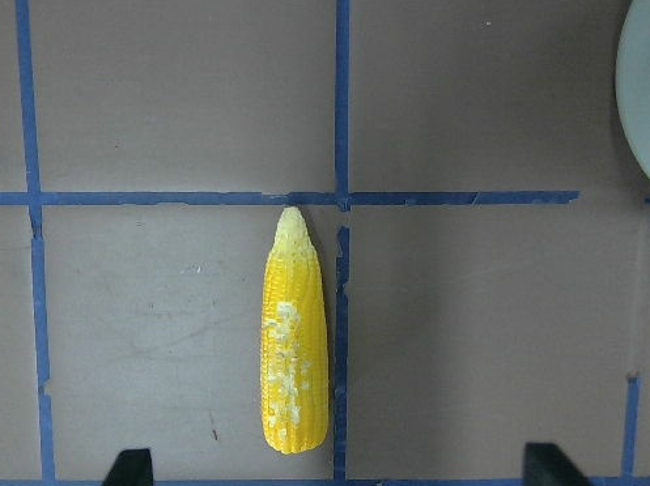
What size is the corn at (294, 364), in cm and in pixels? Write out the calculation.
Actual size ~ 18.2 cm
Endpoints: (294, 208), (294, 452)
Size in pixels = 452 - 208 = 244 px
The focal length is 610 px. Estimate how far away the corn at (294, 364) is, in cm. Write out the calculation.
Distance = focal length * actual size / size in pixels = 610 * 18.2 / 244 = 45.5 cm
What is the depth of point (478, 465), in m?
0.50
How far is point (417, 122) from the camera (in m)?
0.46
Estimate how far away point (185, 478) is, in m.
0.50
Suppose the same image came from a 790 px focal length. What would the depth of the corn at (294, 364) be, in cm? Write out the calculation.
Distance = focal length * actual size / size in pixels = 790 * 18.2 / 244 = 58.9 cm
